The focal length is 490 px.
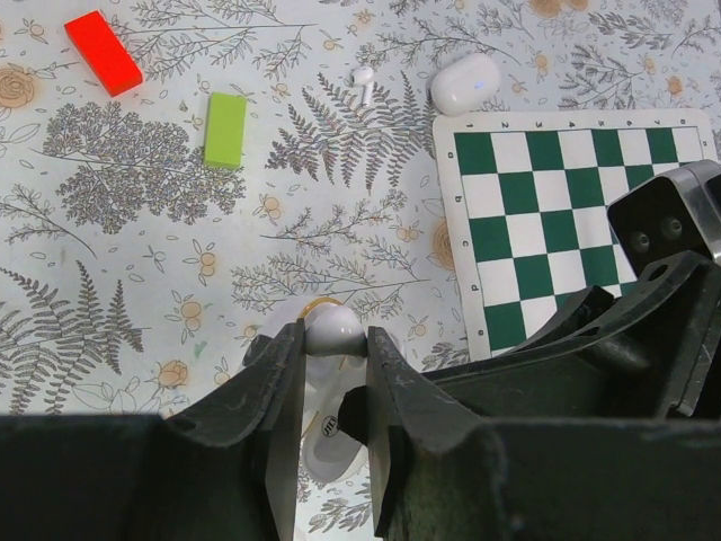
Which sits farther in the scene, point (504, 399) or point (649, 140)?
point (649, 140)

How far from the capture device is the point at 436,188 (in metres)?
0.404

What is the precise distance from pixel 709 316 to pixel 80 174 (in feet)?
1.117

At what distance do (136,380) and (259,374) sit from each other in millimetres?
249

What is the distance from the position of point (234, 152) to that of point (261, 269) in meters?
0.084

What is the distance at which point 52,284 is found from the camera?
29.8cm

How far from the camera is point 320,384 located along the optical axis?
0.149 m

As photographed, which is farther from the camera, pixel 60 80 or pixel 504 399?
pixel 60 80

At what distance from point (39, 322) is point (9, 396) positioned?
4.7cm

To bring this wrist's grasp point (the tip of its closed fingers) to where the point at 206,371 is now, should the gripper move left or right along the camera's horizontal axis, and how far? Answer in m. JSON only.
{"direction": "left", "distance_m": 0.097}

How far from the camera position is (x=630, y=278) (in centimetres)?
46.5

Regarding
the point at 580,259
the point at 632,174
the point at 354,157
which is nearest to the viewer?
the point at 354,157

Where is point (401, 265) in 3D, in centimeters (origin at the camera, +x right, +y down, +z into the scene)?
(3.2, -0.4, 38.5)

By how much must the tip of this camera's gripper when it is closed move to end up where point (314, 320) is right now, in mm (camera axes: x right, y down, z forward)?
(-5, -6, -8)

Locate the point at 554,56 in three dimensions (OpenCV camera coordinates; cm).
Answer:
(18.3, -20.2, 46.5)

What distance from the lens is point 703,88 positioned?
534 mm

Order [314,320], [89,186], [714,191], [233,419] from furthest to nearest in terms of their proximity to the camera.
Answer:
[89,186] > [714,191] > [314,320] > [233,419]

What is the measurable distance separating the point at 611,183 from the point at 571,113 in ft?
0.251

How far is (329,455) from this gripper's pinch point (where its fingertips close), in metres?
0.039

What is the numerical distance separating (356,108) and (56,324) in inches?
10.42

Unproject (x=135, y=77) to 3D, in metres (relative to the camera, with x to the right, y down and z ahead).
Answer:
(-0.152, -0.130, 0.319)

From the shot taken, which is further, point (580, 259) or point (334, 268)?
point (580, 259)

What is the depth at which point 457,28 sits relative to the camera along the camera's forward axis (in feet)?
1.410

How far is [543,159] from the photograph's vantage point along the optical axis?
44.5 centimetres

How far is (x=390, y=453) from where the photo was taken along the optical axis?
0.080 meters

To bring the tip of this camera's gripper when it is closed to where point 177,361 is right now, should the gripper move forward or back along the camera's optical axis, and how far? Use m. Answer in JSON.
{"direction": "forward", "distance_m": 0.170}

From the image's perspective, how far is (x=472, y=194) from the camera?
0.414 metres
